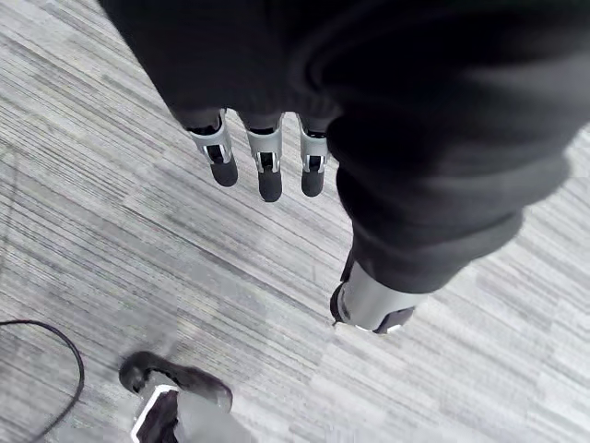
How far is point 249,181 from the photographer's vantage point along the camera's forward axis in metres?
0.552

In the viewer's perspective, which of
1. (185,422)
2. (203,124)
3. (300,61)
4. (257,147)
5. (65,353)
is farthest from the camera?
(65,353)

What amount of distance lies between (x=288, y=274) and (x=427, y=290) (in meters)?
0.449

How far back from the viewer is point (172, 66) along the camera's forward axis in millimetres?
77

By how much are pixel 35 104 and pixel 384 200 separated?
0.703m

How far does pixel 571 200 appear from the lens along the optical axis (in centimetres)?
69.1

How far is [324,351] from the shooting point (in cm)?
52.9

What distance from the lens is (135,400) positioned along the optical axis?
465 mm

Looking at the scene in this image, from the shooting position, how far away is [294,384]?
512mm

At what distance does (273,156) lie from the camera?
17.6 cm

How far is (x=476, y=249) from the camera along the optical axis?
0.077 metres

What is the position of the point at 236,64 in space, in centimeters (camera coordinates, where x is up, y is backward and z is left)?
(4.3, -7.2, 1.7)

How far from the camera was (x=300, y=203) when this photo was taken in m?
0.563

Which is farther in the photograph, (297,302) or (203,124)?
(297,302)

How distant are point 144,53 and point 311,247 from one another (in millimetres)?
487

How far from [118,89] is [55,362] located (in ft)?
1.615

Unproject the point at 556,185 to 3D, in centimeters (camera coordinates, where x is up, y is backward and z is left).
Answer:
(1.0, -6.2, -5.7)

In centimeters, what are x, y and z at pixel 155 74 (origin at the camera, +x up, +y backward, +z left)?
(4.6, -8.3, 4.4)

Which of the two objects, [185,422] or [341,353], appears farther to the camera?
[341,353]

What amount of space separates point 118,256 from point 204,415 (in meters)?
0.323

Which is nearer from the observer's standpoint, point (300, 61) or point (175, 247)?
point (300, 61)

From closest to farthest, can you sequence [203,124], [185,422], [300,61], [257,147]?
[300,61], [203,124], [257,147], [185,422]

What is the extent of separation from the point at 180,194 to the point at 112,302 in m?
0.219
